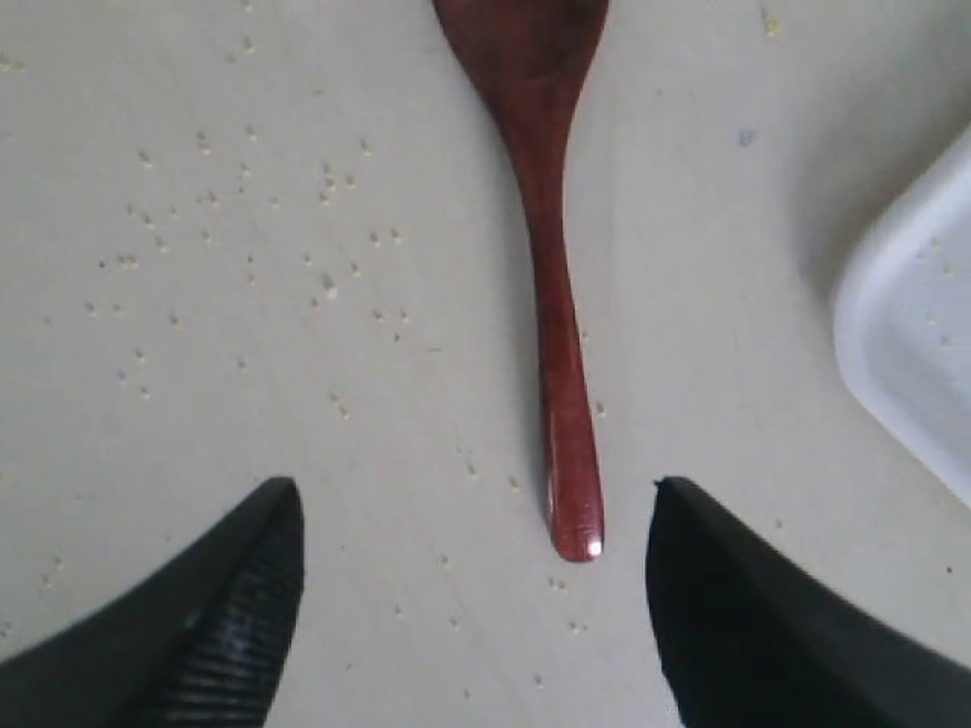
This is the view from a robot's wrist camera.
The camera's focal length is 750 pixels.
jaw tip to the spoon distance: 0.110 metres
